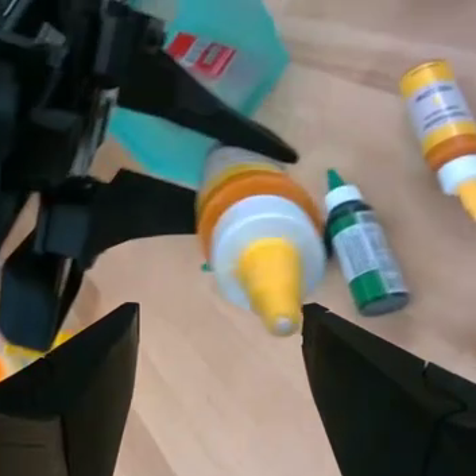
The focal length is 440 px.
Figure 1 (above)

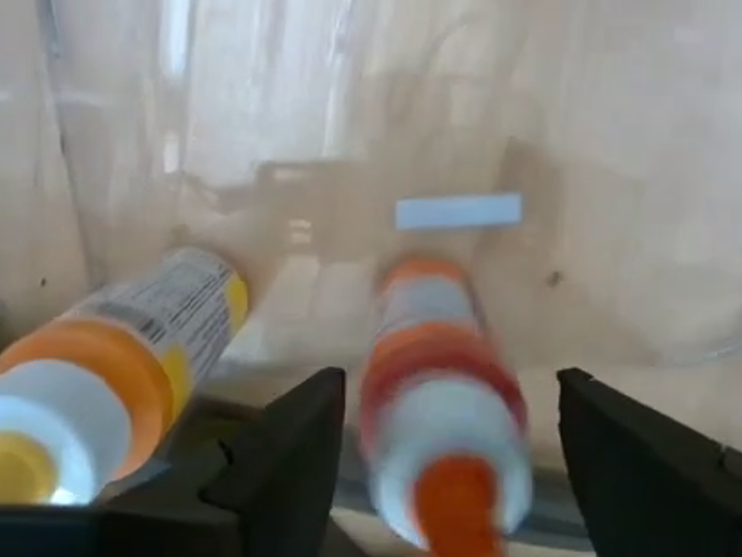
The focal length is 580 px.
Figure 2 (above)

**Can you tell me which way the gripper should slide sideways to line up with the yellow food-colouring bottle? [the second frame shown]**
Left

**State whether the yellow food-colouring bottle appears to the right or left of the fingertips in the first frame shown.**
Right

